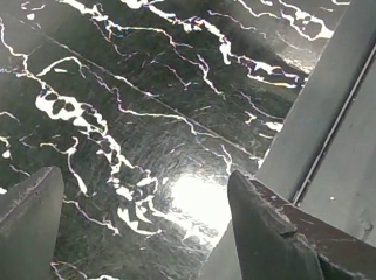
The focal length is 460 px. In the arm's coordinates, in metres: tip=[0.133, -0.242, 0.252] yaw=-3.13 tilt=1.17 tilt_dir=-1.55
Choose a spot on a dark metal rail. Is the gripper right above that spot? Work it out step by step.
Dark metal rail: pixel (336, 71)
Going straight down, the gripper lands at: (155, 230)
Offset right in the image ≈ 0.166 m
Offset up in the image ≈ 0.142 m
Image right, in the arm's axes = (cos(yaw), sin(yaw)) = (cos(-3.13), sin(-3.13)) = (-1.000, -0.012)
Image up, in the arm's axes = (-sin(yaw), cos(yaw)) = (0.012, -1.000)
Move = offset right × image right + offset up × image up = 0.166 × (-1.000, -0.012) + 0.142 × (0.012, -1.000) = (-0.164, -0.144) m
Goal = tip + move = (0.133, -0.242) + (-0.164, -0.144) = (-0.031, -0.386) m
Distance to move = √((-0.164)² + (-0.144)²) = 0.218 m
Lined up (within 0.02 m)? 0.218 ≥ 0.02, so no
